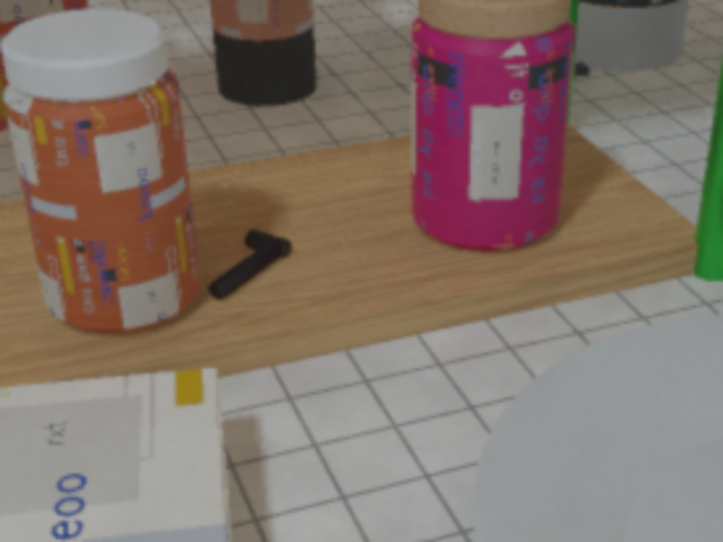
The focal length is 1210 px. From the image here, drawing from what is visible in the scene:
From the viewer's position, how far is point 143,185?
454 mm

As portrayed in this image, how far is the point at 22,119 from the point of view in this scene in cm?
44.2

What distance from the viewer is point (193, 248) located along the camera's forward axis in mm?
490

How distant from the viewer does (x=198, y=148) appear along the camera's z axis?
2.214ft

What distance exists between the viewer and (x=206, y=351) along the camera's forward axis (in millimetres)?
476

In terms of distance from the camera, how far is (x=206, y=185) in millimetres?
600

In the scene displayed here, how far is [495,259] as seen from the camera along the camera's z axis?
53.2 cm

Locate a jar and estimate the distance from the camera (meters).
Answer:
(490,101), 0.496 meters
